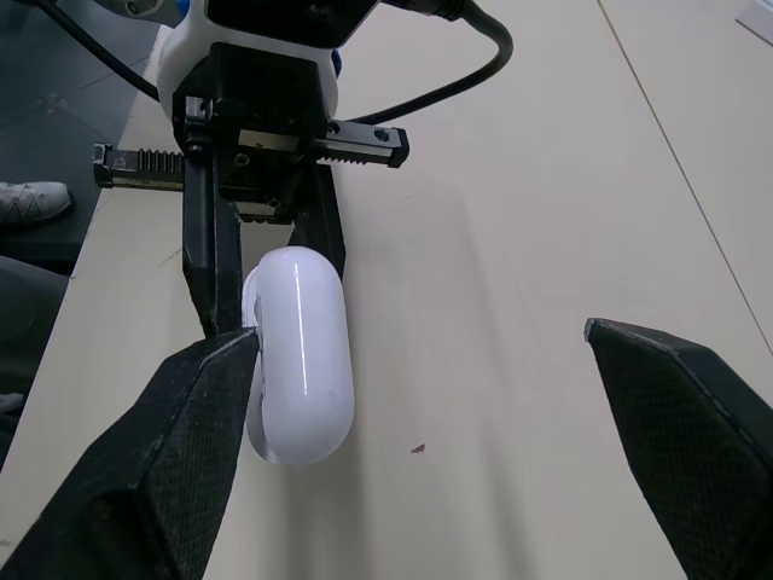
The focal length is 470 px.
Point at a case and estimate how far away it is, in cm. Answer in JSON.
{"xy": [301, 357], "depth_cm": 10.5}
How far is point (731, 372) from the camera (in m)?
0.071
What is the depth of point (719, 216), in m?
0.346
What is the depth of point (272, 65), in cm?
14.5
